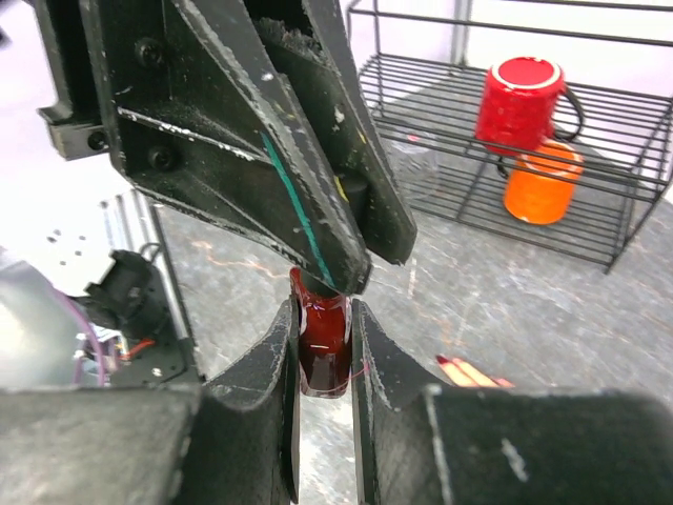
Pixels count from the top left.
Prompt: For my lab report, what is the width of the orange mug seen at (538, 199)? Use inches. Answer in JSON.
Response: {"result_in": 3.3}

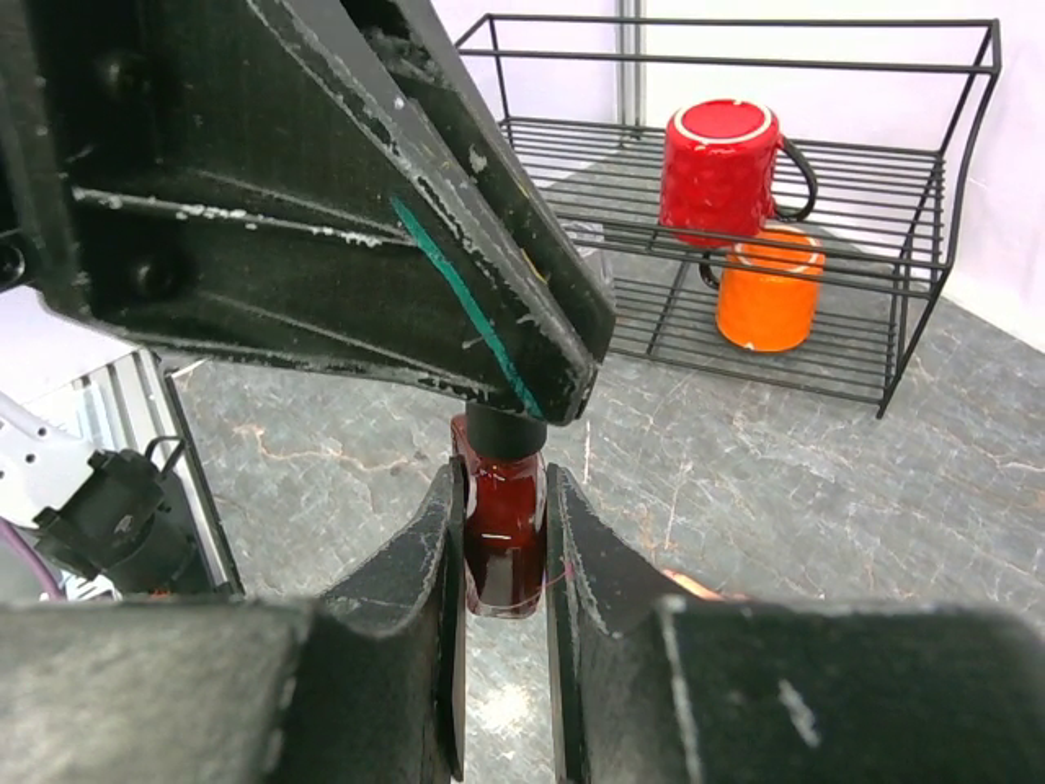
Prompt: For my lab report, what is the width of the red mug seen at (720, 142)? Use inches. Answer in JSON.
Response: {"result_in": 4.4}

